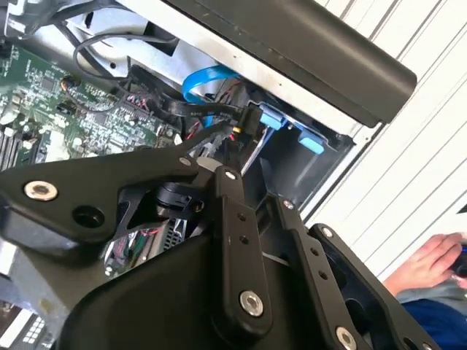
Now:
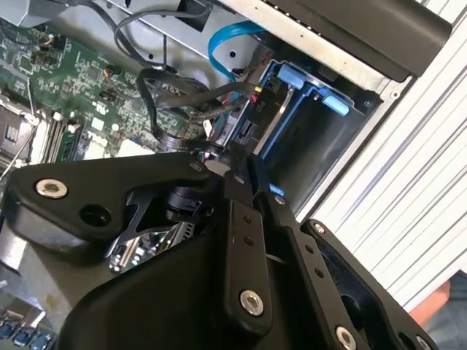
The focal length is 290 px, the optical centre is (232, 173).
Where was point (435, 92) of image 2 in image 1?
hidden
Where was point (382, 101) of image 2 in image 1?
[355, 144]
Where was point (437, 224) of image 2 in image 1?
[392, 219]
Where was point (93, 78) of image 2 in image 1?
[48, 89]
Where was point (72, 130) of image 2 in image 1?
[28, 147]
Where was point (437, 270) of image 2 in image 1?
[391, 257]
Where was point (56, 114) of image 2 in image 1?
[7, 129]
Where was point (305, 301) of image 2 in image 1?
on the gripper
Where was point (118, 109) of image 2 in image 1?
[80, 121]
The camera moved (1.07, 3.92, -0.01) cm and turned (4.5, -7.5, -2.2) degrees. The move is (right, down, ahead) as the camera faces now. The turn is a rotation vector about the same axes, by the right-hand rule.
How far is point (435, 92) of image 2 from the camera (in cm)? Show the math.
Match in image 1: hidden, so can't triangulate
Depth: about 30.5 cm
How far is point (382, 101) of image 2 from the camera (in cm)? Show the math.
Match in image 1: (355, 144)
Lens distortion: small
Without the rotation = (355, 144) rotated by (-4.5, 7.5, 2.2) degrees = (403, 172)
Disparity in y = 172 - 101 = 71 px
Pixels from centre = 172 - 173 = -1 px
Depth = (focal length * move down - pixels from centre * move ahead) / disparity = (290 * 3.92 - (-1) * (-0.01)) / 71 = (1136.8 - 0.01) / 71 = 1136.79 / 71 = 16.0 cm
